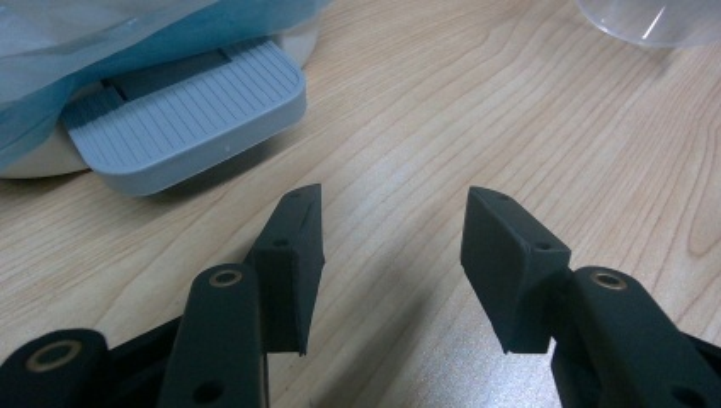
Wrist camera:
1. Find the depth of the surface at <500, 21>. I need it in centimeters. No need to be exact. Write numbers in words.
Twenty centimetres
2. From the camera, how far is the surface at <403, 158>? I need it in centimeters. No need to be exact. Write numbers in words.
Fifteen centimetres
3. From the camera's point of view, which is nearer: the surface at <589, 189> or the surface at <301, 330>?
The surface at <301, 330>
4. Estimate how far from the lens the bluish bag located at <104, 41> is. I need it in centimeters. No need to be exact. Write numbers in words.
Nine centimetres
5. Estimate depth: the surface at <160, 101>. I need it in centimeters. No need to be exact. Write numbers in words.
Eleven centimetres
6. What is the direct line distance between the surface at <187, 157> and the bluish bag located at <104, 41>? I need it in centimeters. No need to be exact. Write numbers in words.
Three centimetres
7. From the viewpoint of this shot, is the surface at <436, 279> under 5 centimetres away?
Nope
